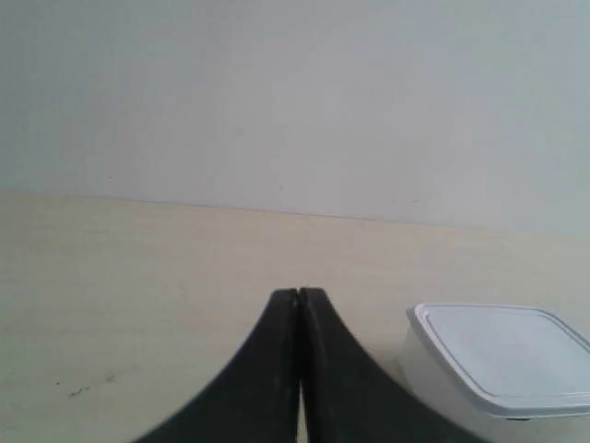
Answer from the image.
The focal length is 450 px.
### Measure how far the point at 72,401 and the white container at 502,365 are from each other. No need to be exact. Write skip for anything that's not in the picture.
34 centimetres

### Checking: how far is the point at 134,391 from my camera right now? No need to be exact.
36 centimetres

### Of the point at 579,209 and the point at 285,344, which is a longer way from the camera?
the point at 579,209

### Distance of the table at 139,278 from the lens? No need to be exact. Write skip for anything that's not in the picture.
49 centimetres

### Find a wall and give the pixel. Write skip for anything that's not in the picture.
295,92

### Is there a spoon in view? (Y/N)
N

